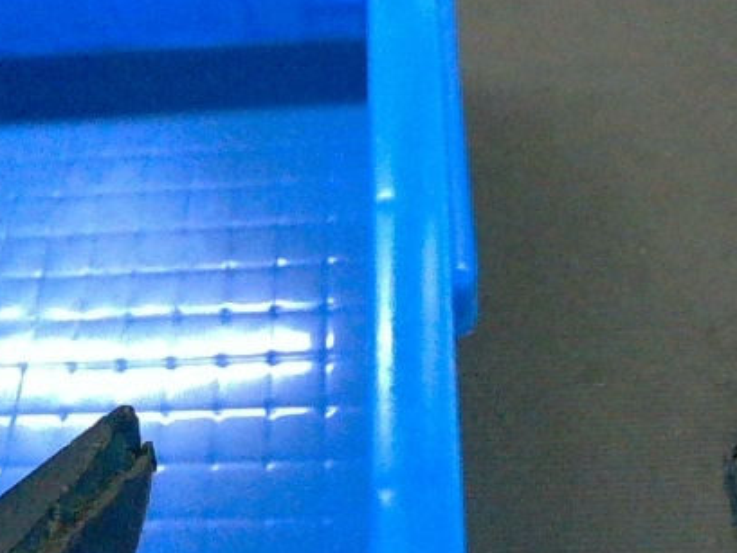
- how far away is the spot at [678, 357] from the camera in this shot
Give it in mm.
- The image puts the spot at [678, 357] at a depth of 294 millimetres.
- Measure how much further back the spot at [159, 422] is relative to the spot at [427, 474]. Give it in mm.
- The difference in camera distance, the spot at [159, 422] minus the spot at [427, 474], is 167 millimetres.
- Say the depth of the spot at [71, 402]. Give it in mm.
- The spot at [71, 402] sits 292 millimetres from the camera.
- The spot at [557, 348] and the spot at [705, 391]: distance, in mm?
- The Euclidean distance from the spot at [557, 348] to the spot at [705, 391] measures 60 millimetres.
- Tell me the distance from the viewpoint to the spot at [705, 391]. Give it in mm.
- Measured from the camera, the spot at [705, 391] is 288 millimetres away.
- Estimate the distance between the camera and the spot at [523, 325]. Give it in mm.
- The spot at [523, 325] has a depth from the camera of 305 millimetres.
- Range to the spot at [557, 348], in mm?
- The spot at [557, 348] is at a depth of 299 millimetres.
